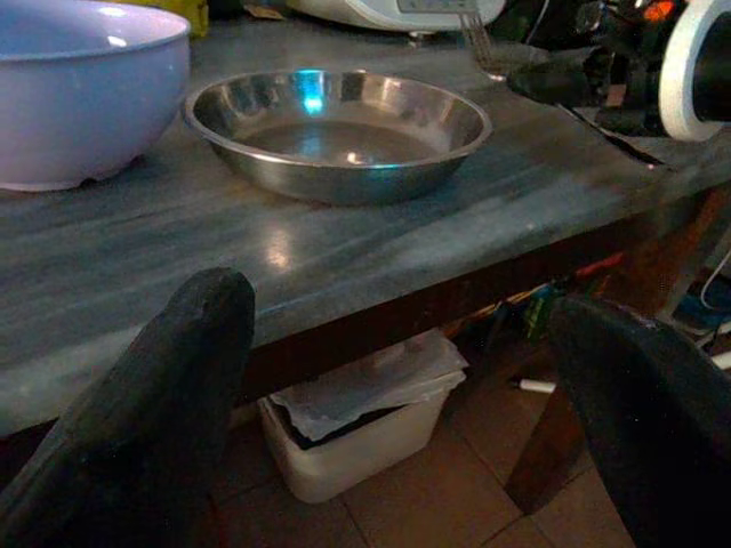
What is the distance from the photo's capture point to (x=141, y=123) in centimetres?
18.9

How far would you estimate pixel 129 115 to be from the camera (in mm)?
182

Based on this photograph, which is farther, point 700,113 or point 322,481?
point 322,481

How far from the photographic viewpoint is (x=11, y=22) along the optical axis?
23.0 cm

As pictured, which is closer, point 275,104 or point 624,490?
point 624,490

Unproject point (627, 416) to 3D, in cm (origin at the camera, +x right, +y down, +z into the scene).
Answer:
(4.3, 2.4, 7.6)

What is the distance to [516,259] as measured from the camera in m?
0.225

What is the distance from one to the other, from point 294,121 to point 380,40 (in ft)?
1.115

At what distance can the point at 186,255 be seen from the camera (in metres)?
0.184

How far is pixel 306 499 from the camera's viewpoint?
80.0cm

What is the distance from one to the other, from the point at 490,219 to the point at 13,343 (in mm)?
197

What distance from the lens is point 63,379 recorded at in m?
0.133

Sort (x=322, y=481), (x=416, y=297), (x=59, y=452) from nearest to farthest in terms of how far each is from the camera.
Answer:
(x=59, y=452) < (x=416, y=297) < (x=322, y=481)

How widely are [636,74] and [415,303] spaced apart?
0.149 metres

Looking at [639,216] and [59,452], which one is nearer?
[59,452]

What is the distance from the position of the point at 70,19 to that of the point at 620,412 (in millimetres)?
301

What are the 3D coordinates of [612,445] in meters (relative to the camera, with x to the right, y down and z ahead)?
(0.042, 0.029, 0.079)

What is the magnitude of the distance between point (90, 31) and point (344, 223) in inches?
6.93

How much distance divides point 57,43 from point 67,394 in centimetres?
20.4

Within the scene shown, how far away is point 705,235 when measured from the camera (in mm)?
445

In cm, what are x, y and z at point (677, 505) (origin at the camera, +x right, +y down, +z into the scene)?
(4.4, 3.3, 6.5)

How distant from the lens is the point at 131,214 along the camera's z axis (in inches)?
7.98

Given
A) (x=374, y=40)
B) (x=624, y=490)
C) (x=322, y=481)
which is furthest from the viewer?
(x=322, y=481)
